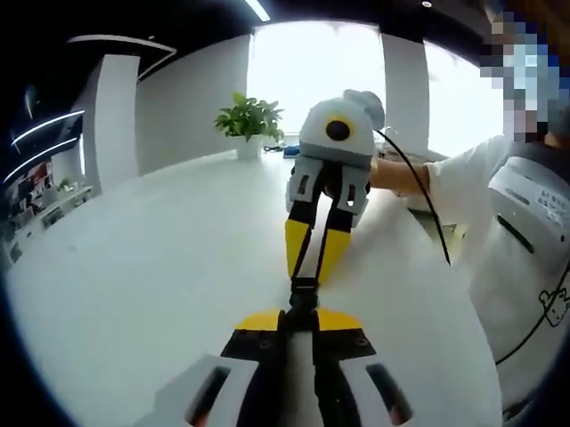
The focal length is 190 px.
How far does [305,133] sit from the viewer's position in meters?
0.173

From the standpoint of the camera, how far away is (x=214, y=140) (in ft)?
7.512

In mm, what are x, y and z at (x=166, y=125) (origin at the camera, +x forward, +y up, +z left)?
(2196, 1548, 2000)

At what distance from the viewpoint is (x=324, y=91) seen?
6.099 feet

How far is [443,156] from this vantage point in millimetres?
1723

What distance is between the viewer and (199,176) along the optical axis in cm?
55.5

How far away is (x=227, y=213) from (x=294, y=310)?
209mm

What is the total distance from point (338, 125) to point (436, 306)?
0.622 feet

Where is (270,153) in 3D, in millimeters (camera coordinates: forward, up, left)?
(1084, 424, 137)

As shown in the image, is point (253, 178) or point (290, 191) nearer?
point (290, 191)

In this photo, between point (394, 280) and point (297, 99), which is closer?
point (394, 280)

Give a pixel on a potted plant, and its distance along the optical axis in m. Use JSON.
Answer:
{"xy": [249, 124], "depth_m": 0.825}

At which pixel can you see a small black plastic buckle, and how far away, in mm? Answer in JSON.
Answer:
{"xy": [304, 294], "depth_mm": 136}

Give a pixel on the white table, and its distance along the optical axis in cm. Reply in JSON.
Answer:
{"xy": [142, 267], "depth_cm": 15.6}

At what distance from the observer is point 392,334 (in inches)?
4.09

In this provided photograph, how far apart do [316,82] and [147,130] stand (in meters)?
2.826

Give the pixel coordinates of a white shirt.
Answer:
(488, 274)

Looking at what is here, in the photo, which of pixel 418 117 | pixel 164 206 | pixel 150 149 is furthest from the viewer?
pixel 150 149

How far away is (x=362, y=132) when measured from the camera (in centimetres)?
15.6

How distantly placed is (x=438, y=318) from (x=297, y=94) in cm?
248.9

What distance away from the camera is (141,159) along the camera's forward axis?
2.375m
